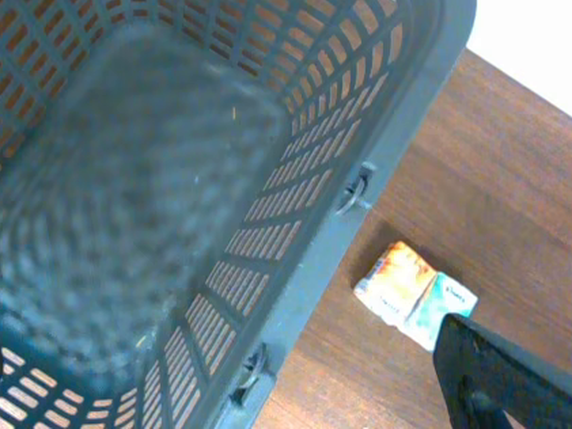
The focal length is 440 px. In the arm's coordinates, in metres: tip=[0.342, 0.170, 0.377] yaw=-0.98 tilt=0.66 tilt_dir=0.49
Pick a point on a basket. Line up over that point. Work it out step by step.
Basket: pixel (103, 118)
Going straight down, the gripper lands at: (191, 289)
Offset right in the image ≈ -0.099 m
Offset up in the image ≈ 0.181 m
Image right, in the arm's axes = (cos(yaw), sin(yaw)) = (cos(-0.98), sin(-0.98)) = (0.557, -0.830)
Image up, in the arm's axes = (-sin(yaw), cos(yaw)) = (0.830, 0.557)
Move = offset right × image right + offset up × image up = -0.099 × (0.557, -0.830) + 0.181 × (0.830, 0.557) = (0.095, 0.183) m
New position = tip + move = (0.342, 0.170) + (0.095, 0.183) = (0.437, 0.353) m
Length of the move = √(0.095² + 0.183²) = 0.206 m
Lined up already (within 0.02 m)? 0.206 ≥ 0.02, so no
